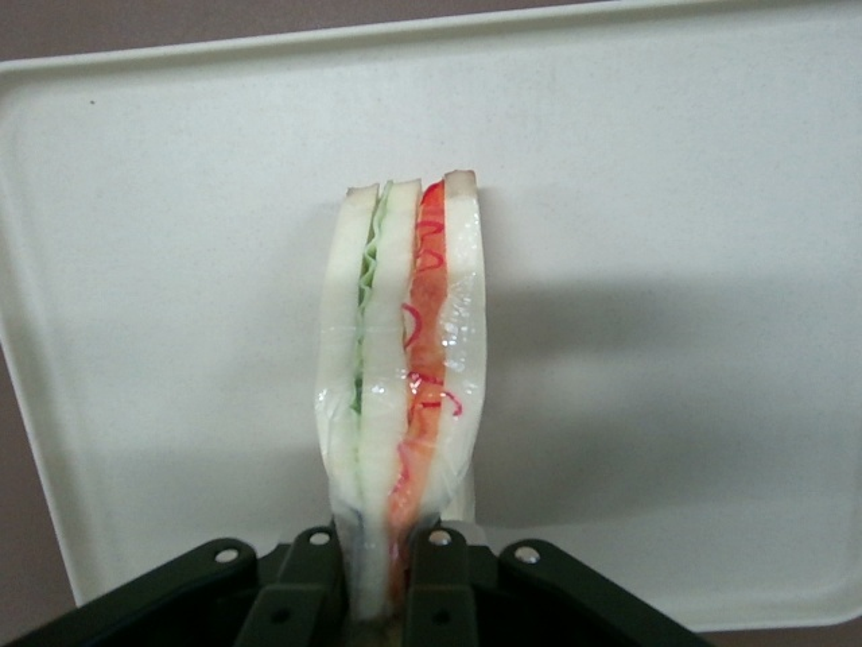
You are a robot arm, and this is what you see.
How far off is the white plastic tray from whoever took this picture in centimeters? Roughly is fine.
20 cm

